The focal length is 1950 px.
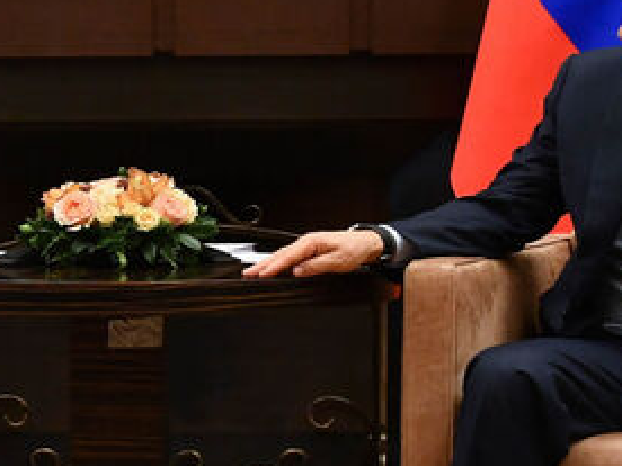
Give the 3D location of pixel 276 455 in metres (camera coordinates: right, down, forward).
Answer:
(-0.08, 0.48, 4.22)

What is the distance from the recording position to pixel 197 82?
395 centimetres

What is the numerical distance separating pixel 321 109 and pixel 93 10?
502 millimetres

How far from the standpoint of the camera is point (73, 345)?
9.51ft

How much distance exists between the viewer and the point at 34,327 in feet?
13.6

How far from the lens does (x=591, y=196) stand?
2.85m

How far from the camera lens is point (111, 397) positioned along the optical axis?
287cm

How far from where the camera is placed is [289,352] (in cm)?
421

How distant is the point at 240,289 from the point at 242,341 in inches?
58.5

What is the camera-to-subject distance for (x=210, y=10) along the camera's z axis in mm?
3908

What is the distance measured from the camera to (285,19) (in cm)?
391

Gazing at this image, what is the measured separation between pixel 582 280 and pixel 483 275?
5.8 inches

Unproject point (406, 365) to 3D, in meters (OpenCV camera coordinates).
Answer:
(0.13, 0.19, 2.77)

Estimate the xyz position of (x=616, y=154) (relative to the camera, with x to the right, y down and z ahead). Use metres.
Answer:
(0.44, -0.11, 2.86)

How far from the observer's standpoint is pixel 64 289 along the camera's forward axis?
2.67m

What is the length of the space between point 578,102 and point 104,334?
2.58ft

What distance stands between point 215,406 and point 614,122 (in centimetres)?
157
